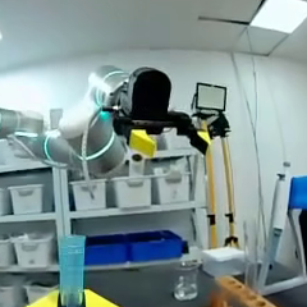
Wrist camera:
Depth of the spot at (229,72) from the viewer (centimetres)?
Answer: 304.3 centimetres.
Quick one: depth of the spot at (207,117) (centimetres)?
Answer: 211.2 centimetres.
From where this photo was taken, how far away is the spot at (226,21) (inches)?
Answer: 97.2 inches.
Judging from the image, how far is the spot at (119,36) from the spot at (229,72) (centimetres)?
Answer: 132.3 centimetres.
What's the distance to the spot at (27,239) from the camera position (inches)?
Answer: 71.4 inches.
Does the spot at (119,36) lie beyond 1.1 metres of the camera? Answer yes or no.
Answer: Yes.
